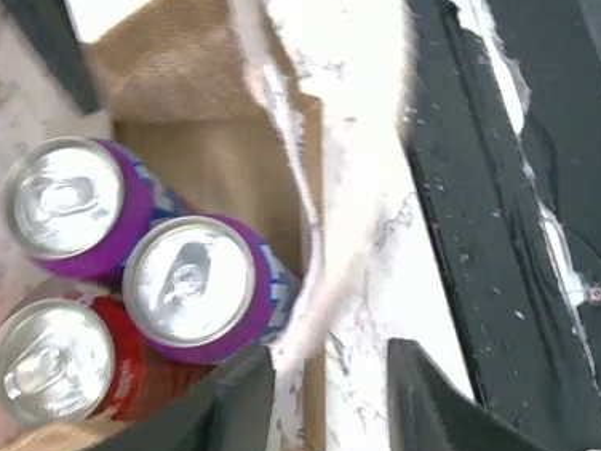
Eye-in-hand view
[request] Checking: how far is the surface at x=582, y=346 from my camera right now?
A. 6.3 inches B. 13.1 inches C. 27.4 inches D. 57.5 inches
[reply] B
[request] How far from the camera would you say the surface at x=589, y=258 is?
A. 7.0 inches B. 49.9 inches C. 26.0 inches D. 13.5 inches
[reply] D
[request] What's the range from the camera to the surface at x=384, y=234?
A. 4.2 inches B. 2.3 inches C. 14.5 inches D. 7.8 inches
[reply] C
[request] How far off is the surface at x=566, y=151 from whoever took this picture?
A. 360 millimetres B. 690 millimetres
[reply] A
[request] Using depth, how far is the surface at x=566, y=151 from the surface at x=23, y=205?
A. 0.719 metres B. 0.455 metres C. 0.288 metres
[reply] C
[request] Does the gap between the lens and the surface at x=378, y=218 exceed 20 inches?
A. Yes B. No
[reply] B
